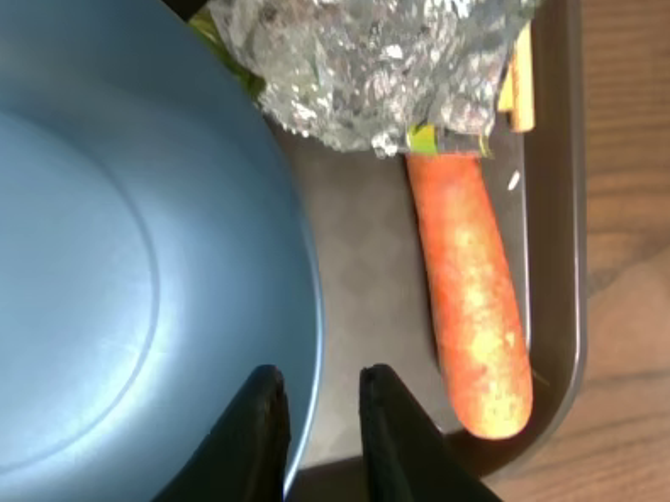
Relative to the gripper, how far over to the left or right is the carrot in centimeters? Right by 4.8 cm
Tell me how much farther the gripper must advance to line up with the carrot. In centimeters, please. 6.9 cm
